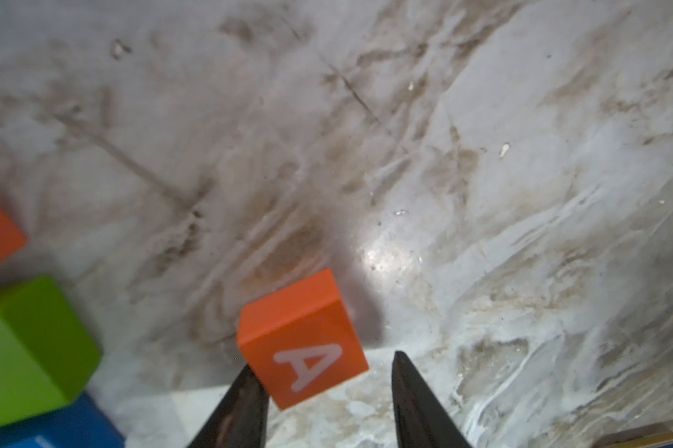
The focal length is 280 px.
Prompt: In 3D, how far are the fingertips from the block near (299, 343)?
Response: Approximately 1.1 in.

